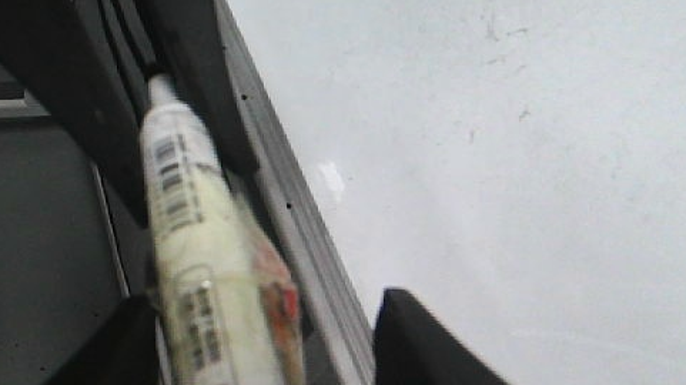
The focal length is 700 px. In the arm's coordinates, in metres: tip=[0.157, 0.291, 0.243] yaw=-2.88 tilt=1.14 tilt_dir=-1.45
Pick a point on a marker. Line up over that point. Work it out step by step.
Marker: at (204, 298)
Going straight down, the gripper lands at: (277, 343)
Gap right in the image ≈ -0.017 m
Gap up in the image ≈ -0.007 m, after correcting for the viewing angle (in raw pixels, the point is above the landing spot)
Image right, in the arm's axes = (cos(yaw), sin(yaw)) = (cos(-2.88), sin(-2.88)) = (-0.966, -0.259)
Image up, in the arm's axes = (-sin(yaw), cos(yaw)) = (0.259, -0.966)
Move = gap right × image right + gap up × image up = -0.017 × (-0.966, -0.259) + (-0.007) × (0.259, -0.966) = (0.015, 0.011) m
Goal = tip + move = (0.157, 0.291) + (0.015, 0.011) = (0.172, 0.302) m
Distance to move = √(0.015² + 0.011²) = 0.019 m
Lined up before moving (within 0.02 m)? 0.019 < 0.02, so yes
